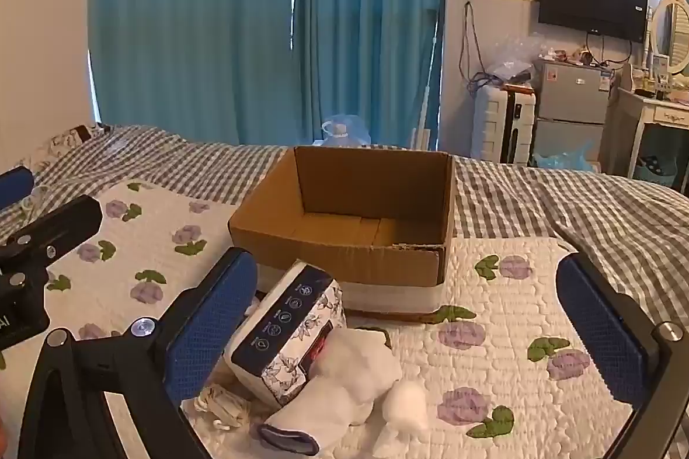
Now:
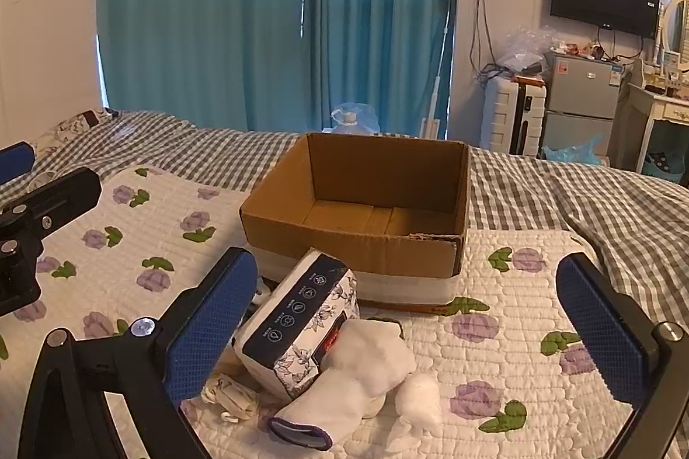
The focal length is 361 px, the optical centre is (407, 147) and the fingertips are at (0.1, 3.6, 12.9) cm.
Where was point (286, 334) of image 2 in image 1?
[273, 343]
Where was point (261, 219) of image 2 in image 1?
[249, 232]
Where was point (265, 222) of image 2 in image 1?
[253, 234]
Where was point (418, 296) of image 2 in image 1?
[404, 305]
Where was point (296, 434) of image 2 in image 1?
[286, 440]
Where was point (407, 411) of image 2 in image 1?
[394, 418]
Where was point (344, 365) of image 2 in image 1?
[331, 373]
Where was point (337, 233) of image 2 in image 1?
[323, 245]
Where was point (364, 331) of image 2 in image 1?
[350, 340]
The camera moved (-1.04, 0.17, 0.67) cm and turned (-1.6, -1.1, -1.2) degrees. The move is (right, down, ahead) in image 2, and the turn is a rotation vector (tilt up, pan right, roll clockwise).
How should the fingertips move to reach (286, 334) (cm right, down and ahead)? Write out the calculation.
In image 1: (273, 343)
Lens distortion: too large to triangulate
Depth by eye ≈ 22.1 cm
Right of the camera ≈ -8.6 cm
Down from the camera ≈ 13.3 cm
From the fingertips = (right, down, depth) - fingertips = (-8.6, 13.3, 22.1) - (0.1, 3.6, 12.9) = (-8.7, 9.7, 9.2) cm
Would closing now pinch that exact spot? no
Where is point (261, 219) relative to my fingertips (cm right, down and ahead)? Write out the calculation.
In image 1: (249, 232)
Lens distortion: too large to triangulate
Depth by eye ≈ 31.4 cm
Right of the camera ≈ -13.7 cm
Down from the camera ≈ 6.8 cm
From the fingertips = (right, down, depth) - fingertips = (-13.7, 6.8, 31.4) - (0.1, 3.6, 12.9) = (-13.8, 3.2, 18.5) cm
Would closing now pinch that exact spot? no
